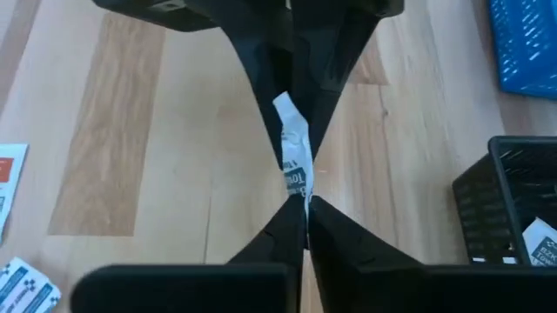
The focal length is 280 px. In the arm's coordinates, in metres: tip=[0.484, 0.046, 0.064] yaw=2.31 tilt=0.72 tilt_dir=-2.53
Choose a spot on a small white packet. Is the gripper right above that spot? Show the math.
Small white packet: at (297, 157)
Spot straight below the gripper: (283, 225)
Error right in the image ≈ -0.004 m
Error up in the image ≈ 0.017 m
Image right, in the arm's axes = (cos(yaw), sin(yaw)) = (cos(2.31), sin(2.31)) = (-0.674, 0.739)
Image up, in the arm's axes = (-sin(yaw), cos(yaw)) = (-0.739, -0.674)
Move = error right * image right + error up * image up = -0.004 * (-0.674, 0.739) + 0.017 * (-0.739, -0.674) = (-0.010, -0.014) m
New position = tip + move = (0.484, 0.046) + (-0.010, -0.014) = (0.474, 0.032) m
Distance to move = sqrt((-0.010)^2 + (-0.014)^2) = 0.017 m
Lined up (within 0.02 m)? 0.017 < 0.02, so yes
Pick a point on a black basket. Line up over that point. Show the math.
Black basket: at (506, 188)
Spot straight below the gripper: (283, 225)
Error right in the image ≈ 0.107 m
Error up in the image ≈ 0.013 m
Image right, in the arm's axes = (cos(yaw), sin(yaw)) = (cos(2.31), sin(2.31)) = (-0.674, 0.739)
Image up, in the arm's axes = (-sin(yaw), cos(yaw)) = (-0.739, -0.674)
Move = error right * image right + error up * image up = 0.107 * (-0.674, 0.739) + 0.013 * (-0.739, -0.674) = (-0.082, 0.070) m
New position = tip + move = (0.484, 0.046) + (-0.082, 0.070) = (0.402, 0.116) m
Distance to move = sqrt((-0.082)^2 + 0.070^2) = 0.108 m
Lined up before moving (within 0.02 m)? 0.108 >= 0.02, so no
